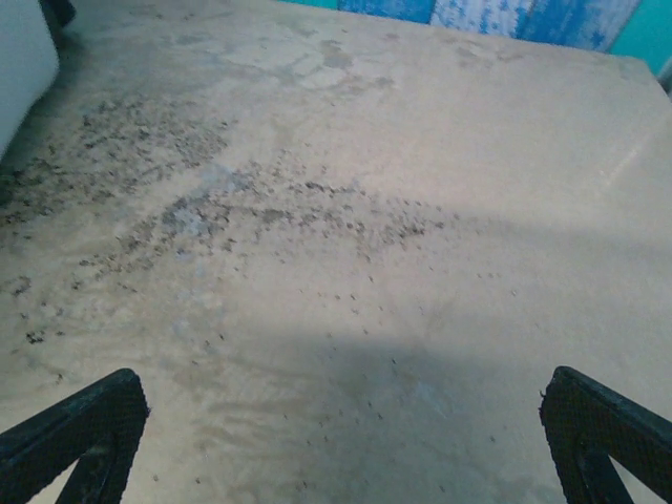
(1) Tell me the distance from the viewpoint to the point at 291,263. Use cm. Just the number.
Solution: 22.2
(2) Is it more than 4 centimetres from the camera to the point at 560,443?
Solution: Yep.
(3) If I drew a straight line from the point at 560,443 to the point at 284,301, how long would it be (cm)? Just the number.
Solution: 14.1
(4) Please compare the point at 99,442 and the point at 284,301 and say which is nearer to the camera.
Solution: point at 99,442
(5) What's the distance to the point at 595,425 from the camera position (cm)? Just the number.
Solution: 7.6
(6) Could you work out the distance between the point at 99,442 and the point at 291,263 (cm)? Just the number.
Solution: 14.7
